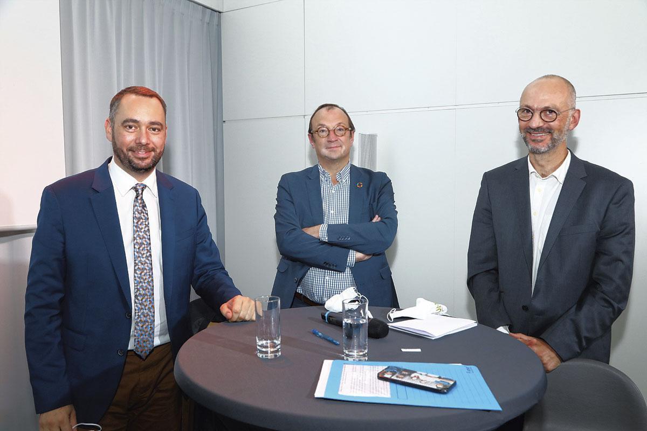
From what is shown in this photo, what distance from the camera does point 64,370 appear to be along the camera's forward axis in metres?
1.91

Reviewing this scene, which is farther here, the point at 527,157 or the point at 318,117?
the point at 318,117

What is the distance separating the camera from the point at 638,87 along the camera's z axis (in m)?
3.17

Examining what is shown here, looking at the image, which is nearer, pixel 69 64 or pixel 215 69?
pixel 69 64

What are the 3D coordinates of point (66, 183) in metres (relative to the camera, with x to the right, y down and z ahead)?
(-1.01, -0.13, 2.03)

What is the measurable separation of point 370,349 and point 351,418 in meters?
0.52

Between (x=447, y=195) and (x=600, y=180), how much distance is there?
4.69 feet

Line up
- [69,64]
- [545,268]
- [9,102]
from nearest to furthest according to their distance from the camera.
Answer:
[545,268], [9,102], [69,64]

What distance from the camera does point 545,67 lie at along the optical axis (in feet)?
11.1

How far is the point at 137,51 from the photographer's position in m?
4.02

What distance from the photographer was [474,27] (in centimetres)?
360

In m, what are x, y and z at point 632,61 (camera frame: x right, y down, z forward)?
(1.90, -0.95, 3.17)

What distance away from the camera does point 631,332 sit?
3277 millimetres

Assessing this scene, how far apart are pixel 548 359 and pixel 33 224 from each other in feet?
8.99

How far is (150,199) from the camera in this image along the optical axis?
2178 millimetres

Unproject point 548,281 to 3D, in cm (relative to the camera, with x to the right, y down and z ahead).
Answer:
(103, 30, 236)

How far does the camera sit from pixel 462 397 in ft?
4.27

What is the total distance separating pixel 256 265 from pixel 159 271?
8.19 ft

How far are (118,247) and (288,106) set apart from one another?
105 inches

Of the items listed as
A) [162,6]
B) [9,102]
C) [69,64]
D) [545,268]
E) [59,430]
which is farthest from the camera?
[162,6]

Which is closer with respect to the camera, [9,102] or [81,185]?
[81,185]

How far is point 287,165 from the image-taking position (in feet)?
14.5

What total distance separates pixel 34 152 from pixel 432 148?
2594mm
